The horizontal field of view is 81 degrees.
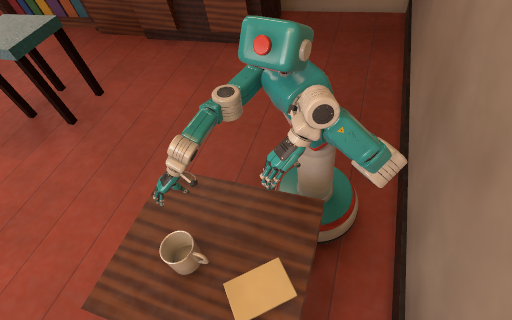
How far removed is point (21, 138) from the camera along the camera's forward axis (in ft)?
7.116

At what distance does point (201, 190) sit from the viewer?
1091mm

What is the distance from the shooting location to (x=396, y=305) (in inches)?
43.80

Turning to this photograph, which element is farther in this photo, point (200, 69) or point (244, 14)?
point (200, 69)

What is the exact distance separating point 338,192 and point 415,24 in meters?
1.430

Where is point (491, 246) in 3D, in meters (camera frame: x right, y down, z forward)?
(0.436, 0.160, 0.552)

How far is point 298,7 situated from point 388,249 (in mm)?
2359

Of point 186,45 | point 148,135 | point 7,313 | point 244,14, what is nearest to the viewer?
point 7,313

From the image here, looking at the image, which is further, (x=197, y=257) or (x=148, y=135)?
(x=148, y=135)

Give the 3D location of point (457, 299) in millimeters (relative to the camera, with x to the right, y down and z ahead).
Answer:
(444, 307, 656)

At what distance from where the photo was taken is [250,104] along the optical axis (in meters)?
2.065

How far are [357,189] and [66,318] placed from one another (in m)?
1.483

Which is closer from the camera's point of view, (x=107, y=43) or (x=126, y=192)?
(x=126, y=192)

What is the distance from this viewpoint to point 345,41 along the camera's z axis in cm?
239.7

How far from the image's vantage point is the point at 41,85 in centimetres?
192.1

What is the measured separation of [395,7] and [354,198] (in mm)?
2045

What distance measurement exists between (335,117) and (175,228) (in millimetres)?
722

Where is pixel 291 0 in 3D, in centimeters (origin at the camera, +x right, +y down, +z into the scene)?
(33.0, -148.2, 276.8)

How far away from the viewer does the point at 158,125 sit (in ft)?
6.746

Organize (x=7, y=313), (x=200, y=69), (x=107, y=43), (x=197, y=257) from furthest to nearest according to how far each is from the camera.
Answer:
(x=107, y=43), (x=200, y=69), (x=7, y=313), (x=197, y=257)

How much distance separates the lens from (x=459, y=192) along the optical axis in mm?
748

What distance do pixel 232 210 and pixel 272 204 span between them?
0.138 metres

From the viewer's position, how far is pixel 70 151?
6.591 feet
